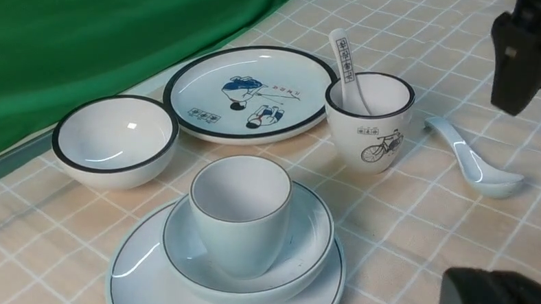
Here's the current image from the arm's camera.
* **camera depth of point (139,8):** 27.8 in
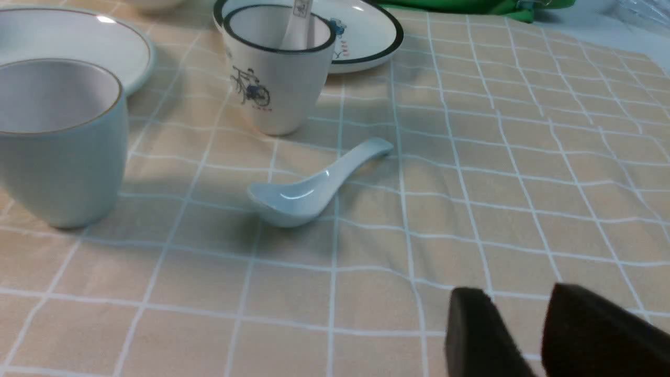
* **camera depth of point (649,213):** 14.5 in
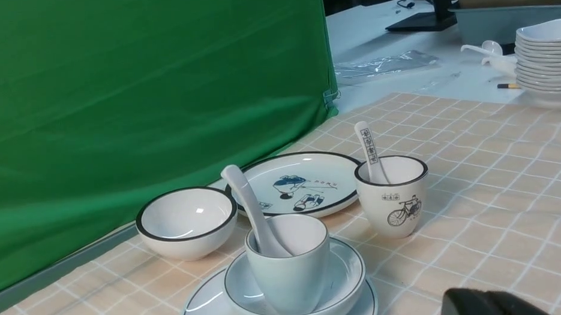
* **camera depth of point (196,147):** 30.6 in
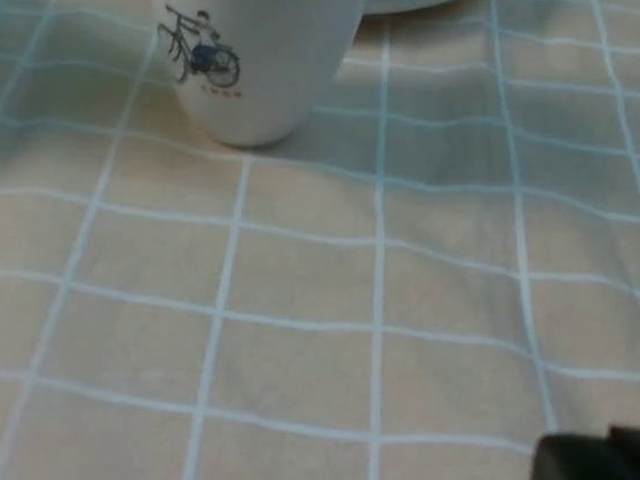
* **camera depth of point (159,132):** 14.9 in
